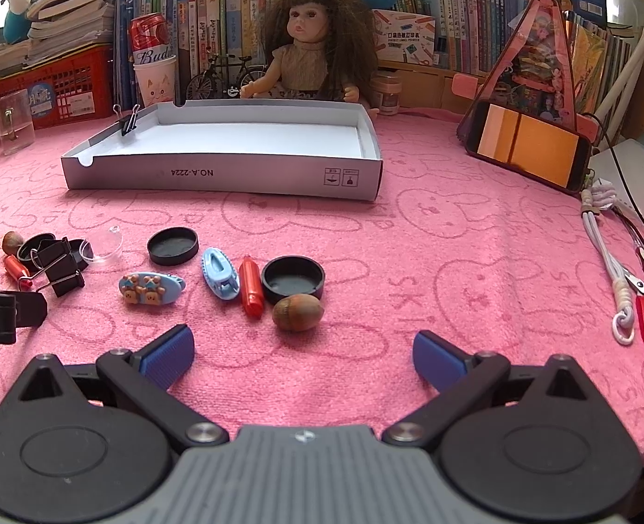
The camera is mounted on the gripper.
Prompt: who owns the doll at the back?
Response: Can't tell who owns the doll from a photo.

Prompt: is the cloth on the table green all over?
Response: No, it's pink.

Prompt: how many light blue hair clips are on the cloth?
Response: Two.

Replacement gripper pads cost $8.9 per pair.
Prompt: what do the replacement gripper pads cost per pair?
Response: $8.9 per pair

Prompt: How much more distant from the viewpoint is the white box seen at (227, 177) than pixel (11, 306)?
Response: 14.8 cm

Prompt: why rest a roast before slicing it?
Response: Resting lets the juices settle back into the meat so fewer run out when you cut it.

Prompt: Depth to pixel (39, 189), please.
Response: 27.8 cm

